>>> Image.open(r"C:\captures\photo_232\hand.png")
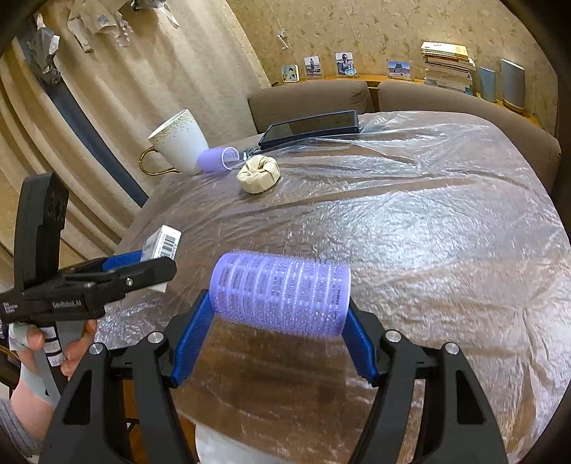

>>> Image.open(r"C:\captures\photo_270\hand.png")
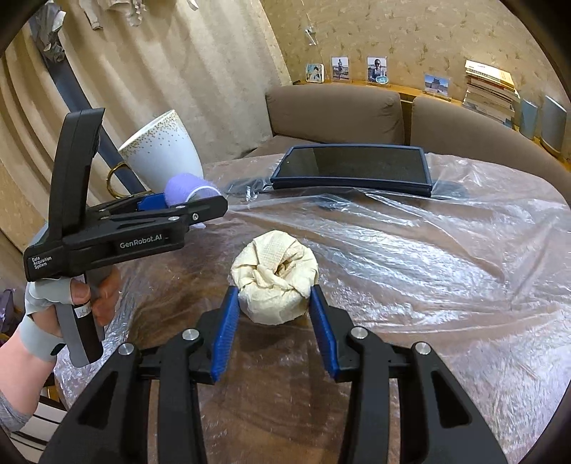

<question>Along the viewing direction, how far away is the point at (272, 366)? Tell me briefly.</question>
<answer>I'd say 4.9 inches.</answer>
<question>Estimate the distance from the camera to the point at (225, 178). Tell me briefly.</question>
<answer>That's 11.0 inches.</answer>
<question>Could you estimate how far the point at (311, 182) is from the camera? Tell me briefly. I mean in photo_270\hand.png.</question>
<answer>Maybe 8.0 inches.</answer>
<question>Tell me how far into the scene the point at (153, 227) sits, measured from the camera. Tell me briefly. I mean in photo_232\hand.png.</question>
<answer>I'd say 12.5 inches.</answer>
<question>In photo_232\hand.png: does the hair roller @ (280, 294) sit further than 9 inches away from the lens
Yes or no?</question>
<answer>no</answer>
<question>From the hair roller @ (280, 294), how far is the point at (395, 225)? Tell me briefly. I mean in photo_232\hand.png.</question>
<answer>Estimated: 4.8 inches.</answer>
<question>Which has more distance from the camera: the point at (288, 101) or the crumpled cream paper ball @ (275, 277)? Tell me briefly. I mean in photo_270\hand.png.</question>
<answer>It would be the point at (288, 101).</answer>
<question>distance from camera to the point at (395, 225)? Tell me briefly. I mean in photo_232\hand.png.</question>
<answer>The camera is 6.3 inches from the point at (395, 225).</answer>
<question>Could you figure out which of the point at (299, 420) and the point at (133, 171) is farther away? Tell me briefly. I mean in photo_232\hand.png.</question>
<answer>The point at (133, 171), it's more distant.</answer>
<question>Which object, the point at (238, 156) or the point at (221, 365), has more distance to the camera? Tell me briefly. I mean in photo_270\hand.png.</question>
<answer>Probably the point at (238, 156).</answer>
